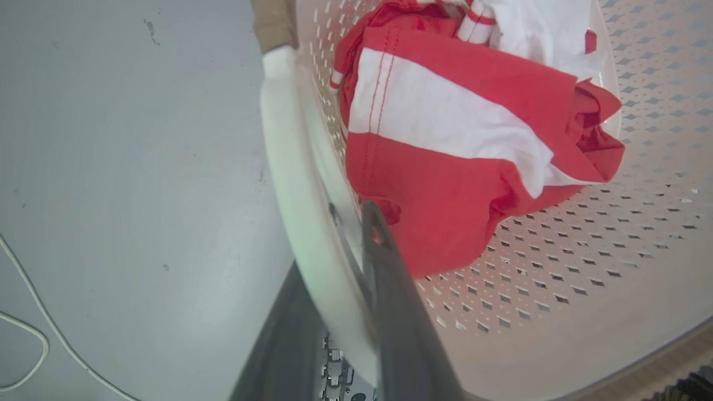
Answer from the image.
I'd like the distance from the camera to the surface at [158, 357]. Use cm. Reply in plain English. The surface at [158, 357] sits about 51.2 centimeters away.
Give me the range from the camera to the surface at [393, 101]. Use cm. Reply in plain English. The surface at [393, 101] sits about 15.9 centimeters away.
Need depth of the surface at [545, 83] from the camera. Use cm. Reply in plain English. About 15.6 centimeters from the camera.
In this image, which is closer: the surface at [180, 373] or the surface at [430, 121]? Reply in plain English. Going with the surface at [430, 121].
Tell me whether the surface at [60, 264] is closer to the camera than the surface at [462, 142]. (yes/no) No.
